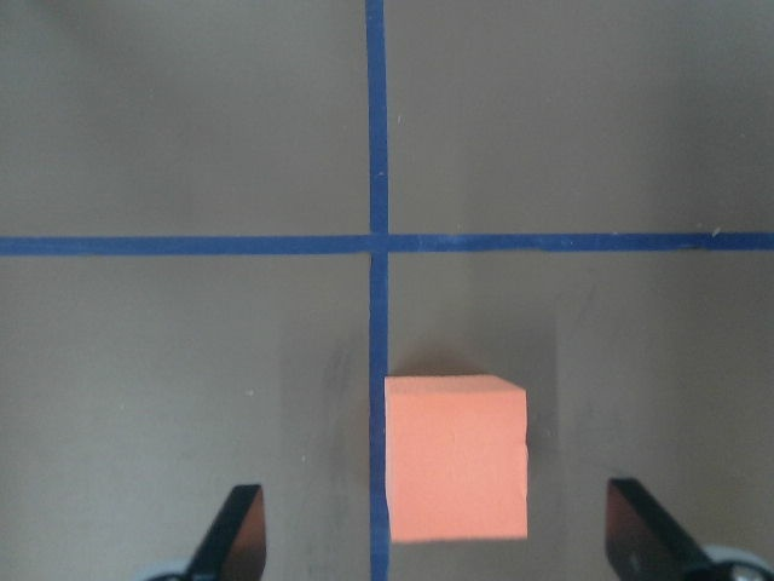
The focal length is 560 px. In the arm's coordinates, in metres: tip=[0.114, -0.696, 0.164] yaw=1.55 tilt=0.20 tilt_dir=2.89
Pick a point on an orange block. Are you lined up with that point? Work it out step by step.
Orange block: at (455, 429)
Where the gripper would land: (411, 445)
Gap right in the image: about 0.019 m
Gap up in the image: about 0.006 m
Image right, in the arm's axes = (cos(yaw), sin(yaw)) = (cos(1.55), sin(1.55)) = (0.021, 1.000)
Image up, in the arm's axes = (-sin(yaw), cos(yaw)) = (-1.000, 0.021)
Move = gap right * image right + gap up * image up = 0.019 * (0.021, 1.000) + 0.006 * (-1.000, 0.021) = (-0.006, 0.019) m
Goal = tip + move = (0.114, -0.696) + (-0.006, 0.019) = (0.108, -0.677) m
Distance to move = sqrt((-0.006)^2 + 0.019^2) = 0.01992 m
Lined up (within 0.02 m)? 0.01992 < 0.02, so yes
